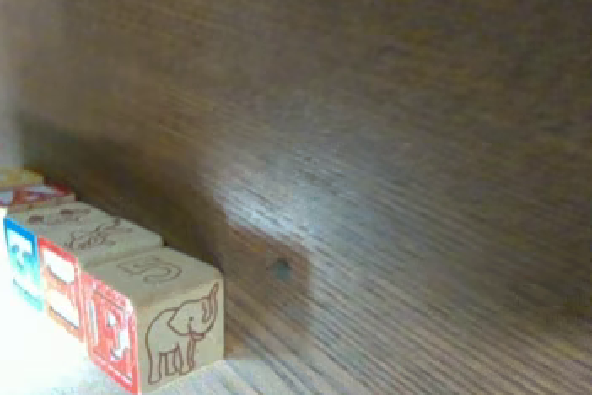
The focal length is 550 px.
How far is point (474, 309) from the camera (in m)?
0.105
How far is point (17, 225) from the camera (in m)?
0.191
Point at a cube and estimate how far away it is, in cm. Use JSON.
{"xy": [156, 291], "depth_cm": 14.9}
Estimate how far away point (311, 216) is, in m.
0.131
